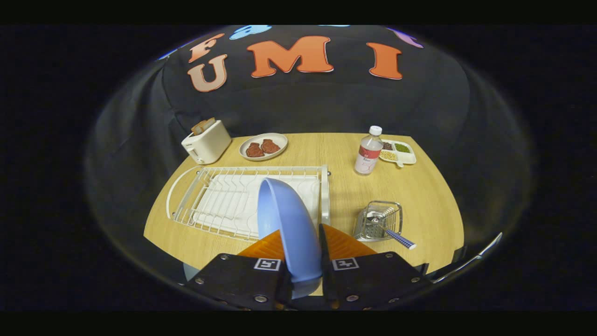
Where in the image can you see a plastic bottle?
column 369, row 151
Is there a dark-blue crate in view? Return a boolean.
False
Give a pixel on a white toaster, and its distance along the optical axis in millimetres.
column 206, row 140, 477mm
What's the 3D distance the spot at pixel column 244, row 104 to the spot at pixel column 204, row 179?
410mm.
